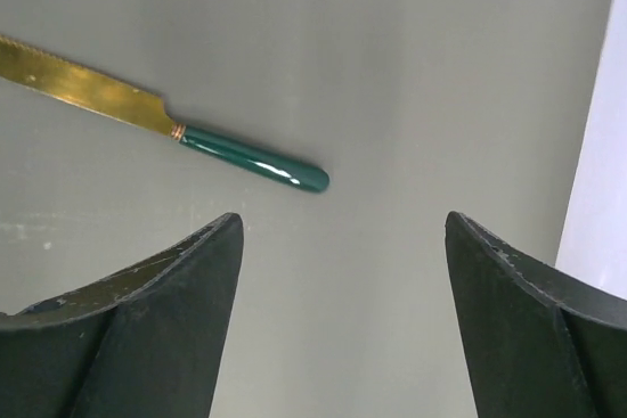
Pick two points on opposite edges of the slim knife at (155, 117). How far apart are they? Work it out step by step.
Actual size ≈ 1.5 cm
Endpoints: (151, 130), (162, 100)
Apparent size = sqrt((162 - 151)^2 + (130 - 100)^2) = 32 px
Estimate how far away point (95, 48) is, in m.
0.18
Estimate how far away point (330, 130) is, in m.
0.24
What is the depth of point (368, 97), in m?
0.25
